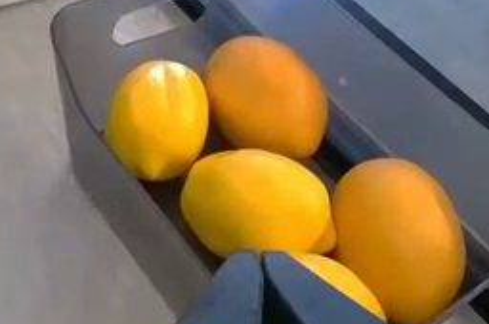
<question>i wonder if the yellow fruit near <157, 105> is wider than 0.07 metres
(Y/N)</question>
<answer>N</answer>
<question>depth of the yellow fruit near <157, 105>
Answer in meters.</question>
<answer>0.284</answer>
